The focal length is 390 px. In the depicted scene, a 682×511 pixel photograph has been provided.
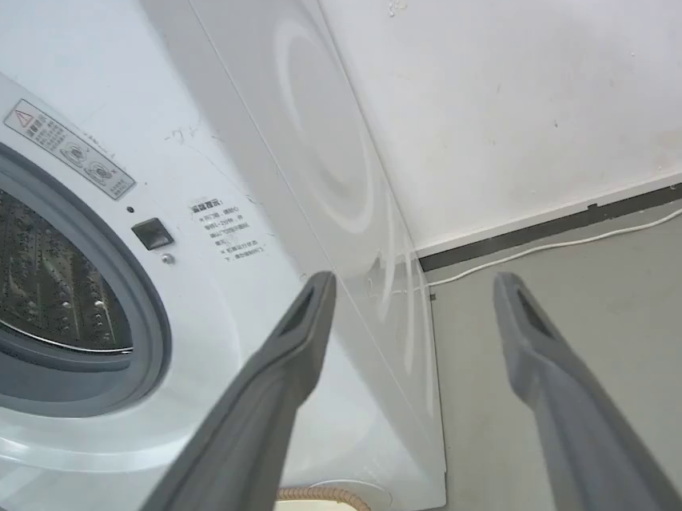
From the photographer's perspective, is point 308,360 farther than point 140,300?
No

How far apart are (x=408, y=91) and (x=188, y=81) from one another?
0.555 metres

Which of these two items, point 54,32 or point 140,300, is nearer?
point 54,32

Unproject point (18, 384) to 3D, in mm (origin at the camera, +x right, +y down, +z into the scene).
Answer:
(-359, 145, 483)

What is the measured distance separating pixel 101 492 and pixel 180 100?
537mm

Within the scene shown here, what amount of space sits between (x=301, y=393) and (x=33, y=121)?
0.292m

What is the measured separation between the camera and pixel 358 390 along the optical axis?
0.356m

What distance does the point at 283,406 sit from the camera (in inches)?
2.89

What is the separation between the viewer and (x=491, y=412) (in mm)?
577

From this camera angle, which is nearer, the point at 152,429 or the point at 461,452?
the point at 152,429

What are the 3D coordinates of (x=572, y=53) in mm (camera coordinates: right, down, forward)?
(404, -358, 631)

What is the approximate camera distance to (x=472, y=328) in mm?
729

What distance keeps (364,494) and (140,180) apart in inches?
16.58

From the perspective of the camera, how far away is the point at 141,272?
344mm

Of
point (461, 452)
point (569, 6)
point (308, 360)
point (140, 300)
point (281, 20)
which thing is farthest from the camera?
point (569, 6)

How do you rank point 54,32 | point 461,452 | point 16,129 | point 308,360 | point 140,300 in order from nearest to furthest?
1. point 308,360
2. point 54,32
3. point 16,129
4. point 140,300
5. point 461,452

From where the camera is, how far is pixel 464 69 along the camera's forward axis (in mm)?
672

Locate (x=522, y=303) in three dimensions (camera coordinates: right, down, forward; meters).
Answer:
(0.045, 0.012, 0.091)

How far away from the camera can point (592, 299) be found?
0.648 meters

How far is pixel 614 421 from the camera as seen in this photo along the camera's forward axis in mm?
60

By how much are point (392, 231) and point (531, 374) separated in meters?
0.599

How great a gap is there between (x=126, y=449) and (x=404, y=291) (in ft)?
1.353

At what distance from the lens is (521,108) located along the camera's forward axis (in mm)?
689
